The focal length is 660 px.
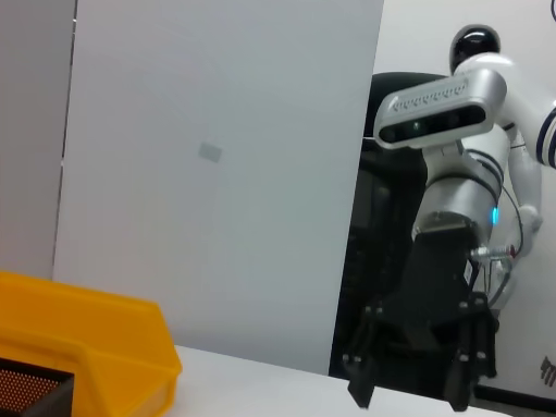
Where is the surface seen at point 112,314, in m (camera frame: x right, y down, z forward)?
(-0.162, 0.103, 0.644)

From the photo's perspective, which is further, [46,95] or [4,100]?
[46,95]

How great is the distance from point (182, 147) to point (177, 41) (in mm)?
137

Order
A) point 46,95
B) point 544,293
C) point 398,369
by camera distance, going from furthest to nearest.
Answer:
point 544,293 → point 398,369 → point 46,95

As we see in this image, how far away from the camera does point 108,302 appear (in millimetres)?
644

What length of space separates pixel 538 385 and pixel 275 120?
2.15 meters

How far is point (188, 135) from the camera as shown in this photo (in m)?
0.88

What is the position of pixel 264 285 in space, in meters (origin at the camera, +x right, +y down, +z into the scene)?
(-0.018, 0.106, 0.902)

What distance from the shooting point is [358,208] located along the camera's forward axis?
197.0 centimetres

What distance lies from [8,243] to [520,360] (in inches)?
89.06

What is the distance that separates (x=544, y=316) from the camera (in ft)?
8.36

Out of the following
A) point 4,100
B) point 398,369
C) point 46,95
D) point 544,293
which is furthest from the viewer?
point 544,293

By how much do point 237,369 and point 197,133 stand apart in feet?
1.02

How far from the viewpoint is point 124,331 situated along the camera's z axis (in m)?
0.64

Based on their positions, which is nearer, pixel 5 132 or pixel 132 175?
pixel 5 132

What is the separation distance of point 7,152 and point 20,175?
44mm

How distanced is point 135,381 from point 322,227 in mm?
348

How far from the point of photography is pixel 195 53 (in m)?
0.86

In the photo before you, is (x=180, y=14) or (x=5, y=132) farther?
(x=180, y=14)

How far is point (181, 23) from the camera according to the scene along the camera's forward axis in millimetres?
855

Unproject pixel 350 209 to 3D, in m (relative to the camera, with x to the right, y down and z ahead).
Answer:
(0.097, 0.001, 0.882)

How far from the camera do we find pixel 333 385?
2.654 ft

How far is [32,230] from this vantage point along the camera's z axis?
83.7cm
